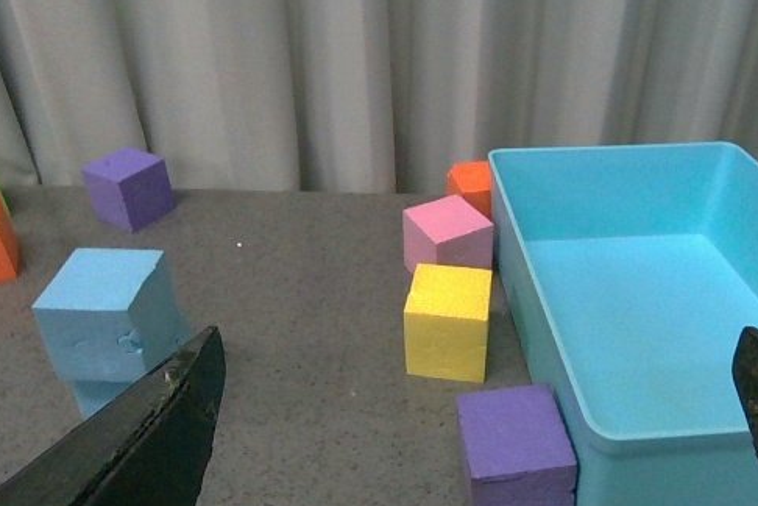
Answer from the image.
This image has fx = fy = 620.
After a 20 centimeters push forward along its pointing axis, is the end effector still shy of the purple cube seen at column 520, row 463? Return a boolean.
false
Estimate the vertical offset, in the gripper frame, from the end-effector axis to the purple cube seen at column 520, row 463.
22.0 centimeters down
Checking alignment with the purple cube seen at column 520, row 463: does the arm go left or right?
right
